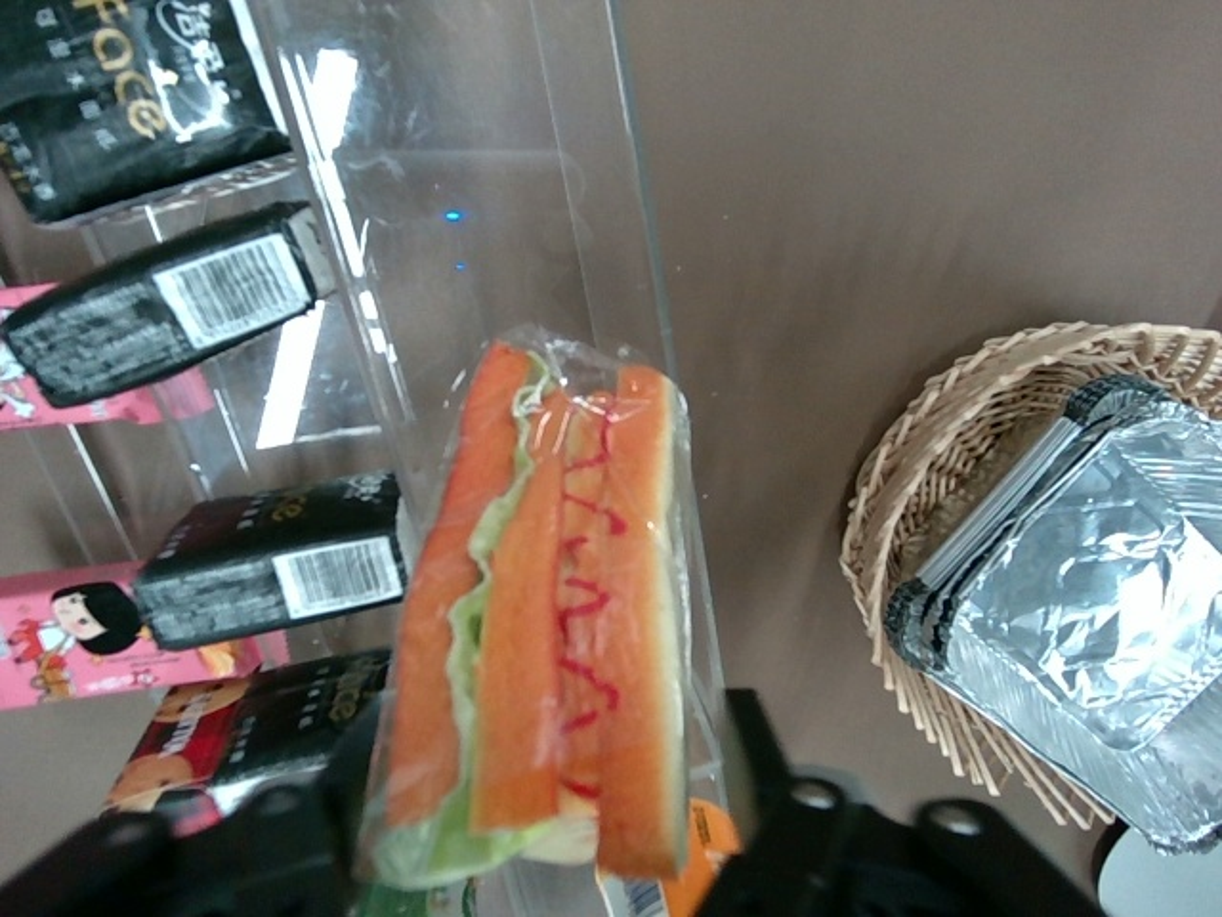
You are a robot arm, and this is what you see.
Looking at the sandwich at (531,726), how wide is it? Around 0.051 m
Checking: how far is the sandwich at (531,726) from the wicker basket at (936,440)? Around 0.257 m
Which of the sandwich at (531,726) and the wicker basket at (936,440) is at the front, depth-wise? The sandwich
